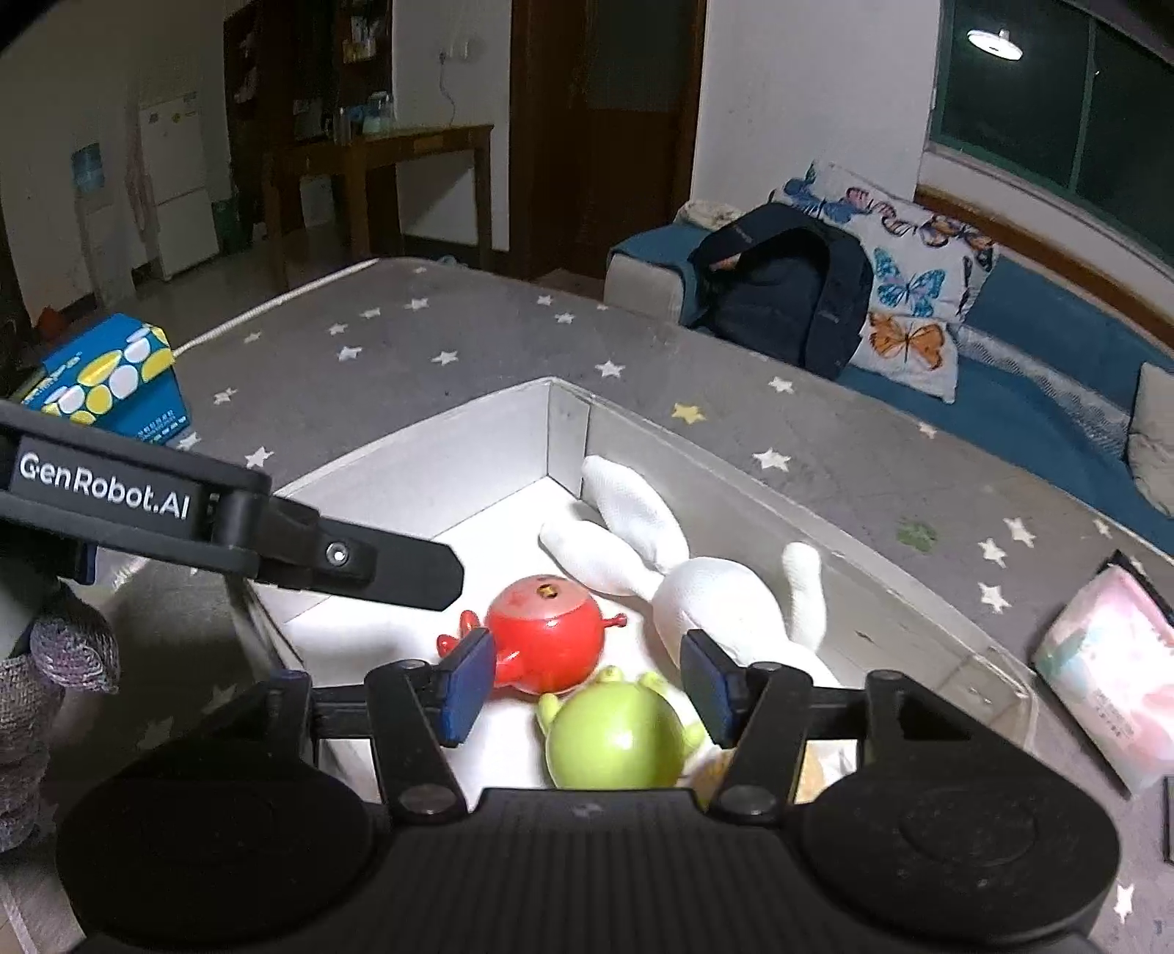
If arms enter from the left and right edges of the photo and the nearer arm always does the grasp, should the right arm take the dark backpack at (786, 287)?
Yes
With image rows numbered from the top starting at zero, is the row number of the green toy at (617, 738) smaller than that of the white plush rabbit?
No
With sorted(objs, key=lambda o: o.x), would the dark backpack at (786, 287) appear after or before a detection at the image's centre column?
After
